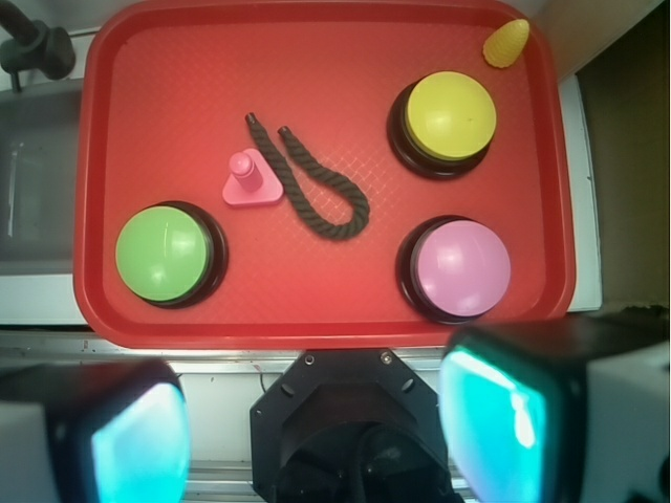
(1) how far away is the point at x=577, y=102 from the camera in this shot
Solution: 0.304 meters.
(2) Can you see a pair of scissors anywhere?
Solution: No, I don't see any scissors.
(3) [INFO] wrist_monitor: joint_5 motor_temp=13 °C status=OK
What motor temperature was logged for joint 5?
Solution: The logged motor temperature for joint 5 was 13 °C.
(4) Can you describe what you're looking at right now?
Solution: I see a red tray holding green, yellow and pink dome buttons, a dark looped rope, a pink triangular piece with a peg and a small yellow cone-shaped object, with my gripper at the bottom edge.
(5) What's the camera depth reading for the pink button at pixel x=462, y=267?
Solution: Approximately 0.256 meters.
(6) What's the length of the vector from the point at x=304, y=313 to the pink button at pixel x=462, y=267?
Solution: I get 0.130 meters.
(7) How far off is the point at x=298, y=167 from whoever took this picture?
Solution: Close to 0.290 meters.
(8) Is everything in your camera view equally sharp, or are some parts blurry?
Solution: The middle of the view is fairly sharp, but the glowing parts at the bottom corners are blurry.
